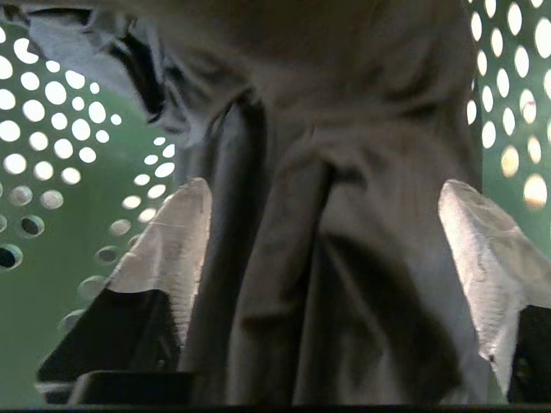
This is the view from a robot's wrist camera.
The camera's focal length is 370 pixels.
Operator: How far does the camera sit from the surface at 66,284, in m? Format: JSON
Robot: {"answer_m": 0.303}
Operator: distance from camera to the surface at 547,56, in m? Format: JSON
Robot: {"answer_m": 0.151}
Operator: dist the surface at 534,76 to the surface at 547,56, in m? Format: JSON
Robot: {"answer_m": 0.014}
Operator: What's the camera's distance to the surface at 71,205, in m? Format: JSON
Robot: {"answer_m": 0.327}
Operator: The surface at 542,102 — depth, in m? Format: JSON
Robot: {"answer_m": 0.164}
